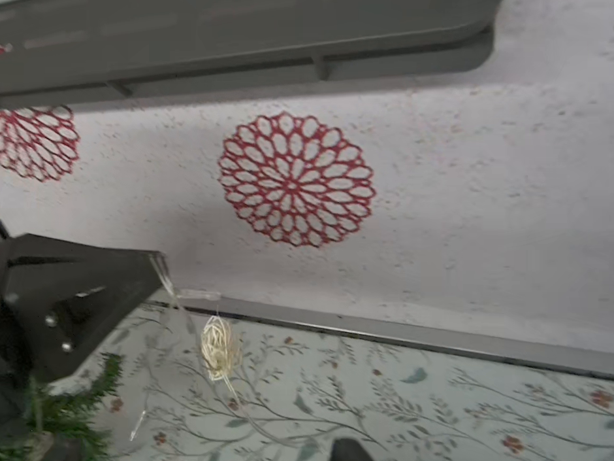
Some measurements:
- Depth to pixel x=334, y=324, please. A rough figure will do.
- 56cm
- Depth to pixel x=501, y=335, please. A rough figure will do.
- 56cm
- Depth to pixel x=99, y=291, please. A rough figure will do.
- 23cm
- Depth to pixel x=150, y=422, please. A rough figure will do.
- 48cm
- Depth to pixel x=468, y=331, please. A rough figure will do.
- 57cm
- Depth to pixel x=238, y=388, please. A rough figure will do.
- 51cm
